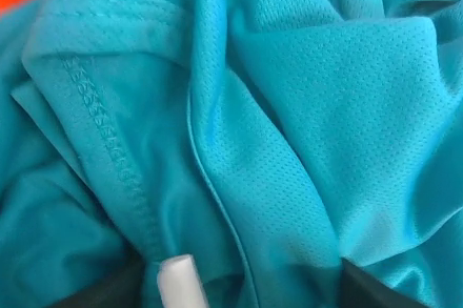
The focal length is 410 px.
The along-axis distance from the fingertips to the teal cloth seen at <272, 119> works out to 1.4 centimeters.
